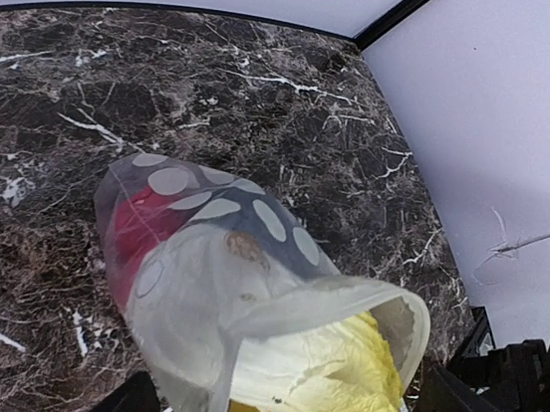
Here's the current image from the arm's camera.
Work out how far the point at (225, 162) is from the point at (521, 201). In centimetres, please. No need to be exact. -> 61
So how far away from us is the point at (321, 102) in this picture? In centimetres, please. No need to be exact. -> 56
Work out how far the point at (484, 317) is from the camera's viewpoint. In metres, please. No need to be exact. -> 0.68
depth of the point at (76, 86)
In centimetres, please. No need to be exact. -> 32
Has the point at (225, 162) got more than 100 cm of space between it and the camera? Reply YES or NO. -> NO.
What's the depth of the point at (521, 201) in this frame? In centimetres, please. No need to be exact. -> 60
